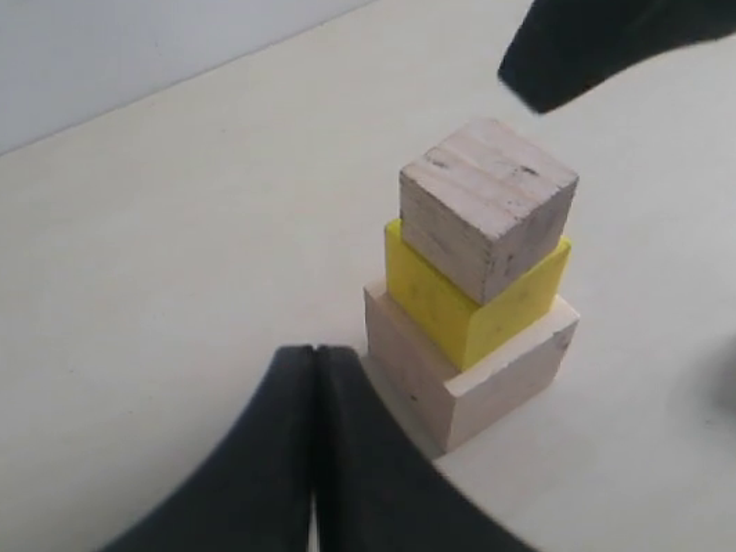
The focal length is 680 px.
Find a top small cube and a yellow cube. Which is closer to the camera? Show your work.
Top small cube: at (484, 198), depth ≈ 26.2 cm
Yellow cube: at (465, 329), depth ≈ 30.1 cm
Comparison: 26.2 < 30.1
Answer: top small cube
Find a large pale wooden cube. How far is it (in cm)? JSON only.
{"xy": [457, 404], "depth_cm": 33.3}
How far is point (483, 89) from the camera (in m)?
0.57
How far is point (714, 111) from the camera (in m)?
0.53
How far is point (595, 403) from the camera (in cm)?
39.7
